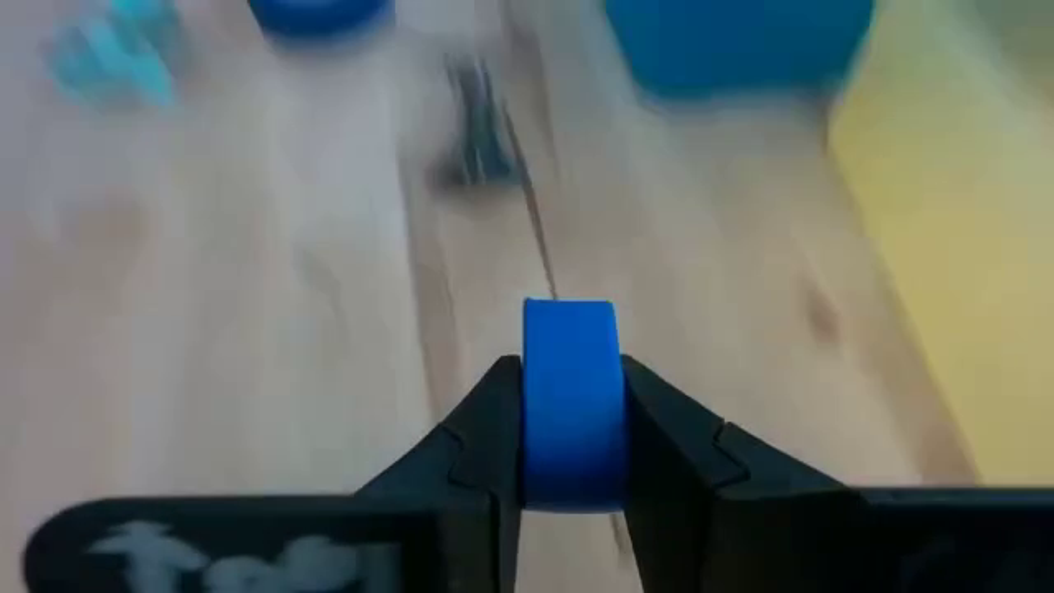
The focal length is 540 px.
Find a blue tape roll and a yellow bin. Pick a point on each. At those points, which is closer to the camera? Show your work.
Blue tape roll: at (572, 476), depth ≈ 8.2 cm
Yellow bin: at (942, 126), depth ≈ 20.8 cm
Depths: 8.2 < 20.8
Closer to the camera: blue tape roll
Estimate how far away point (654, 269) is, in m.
0.184
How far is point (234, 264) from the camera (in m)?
0.184
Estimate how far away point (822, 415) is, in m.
0.159
